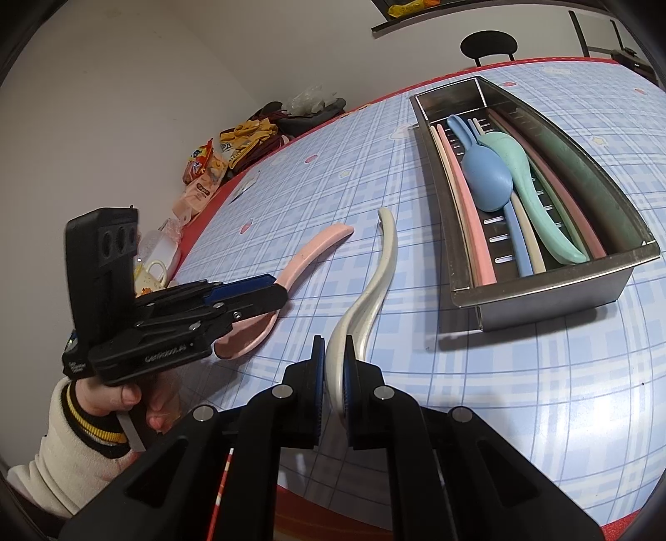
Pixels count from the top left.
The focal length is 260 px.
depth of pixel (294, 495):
100 mm
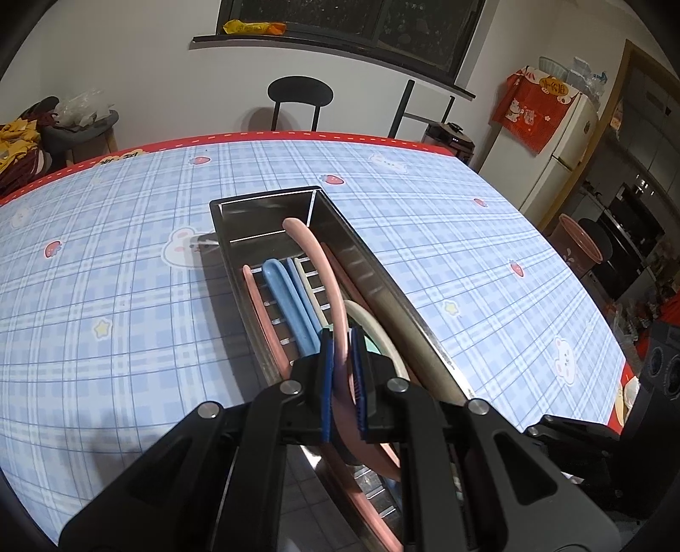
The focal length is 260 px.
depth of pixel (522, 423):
153 mm
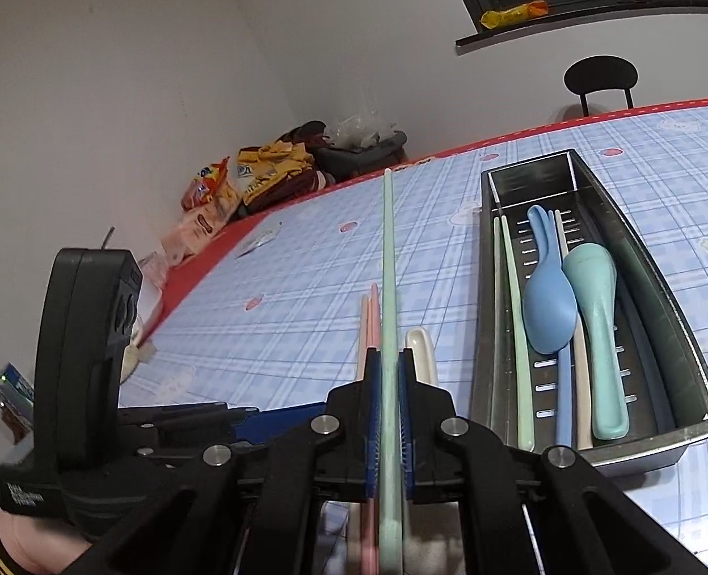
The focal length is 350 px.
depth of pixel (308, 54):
1184 mm
